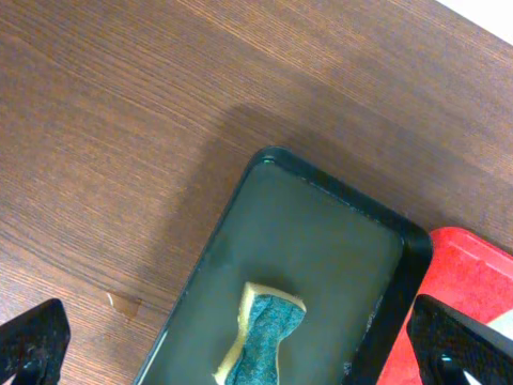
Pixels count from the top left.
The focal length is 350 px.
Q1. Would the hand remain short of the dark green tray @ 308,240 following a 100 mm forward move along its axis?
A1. yep

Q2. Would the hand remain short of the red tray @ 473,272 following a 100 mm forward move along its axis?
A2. yep

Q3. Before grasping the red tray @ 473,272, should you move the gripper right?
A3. yep

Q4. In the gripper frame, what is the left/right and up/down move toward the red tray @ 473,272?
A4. 24.3 cm right, 16.0 cm down

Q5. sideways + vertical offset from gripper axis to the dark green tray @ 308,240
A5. 6.4 cm right, 11.5 cm down

